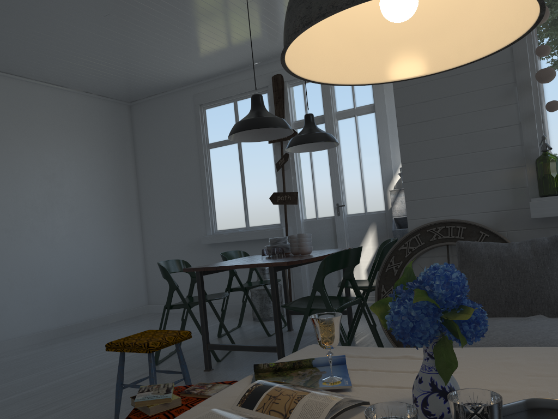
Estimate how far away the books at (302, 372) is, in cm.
147.6
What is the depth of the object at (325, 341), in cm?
142.5
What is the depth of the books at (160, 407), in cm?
185.4
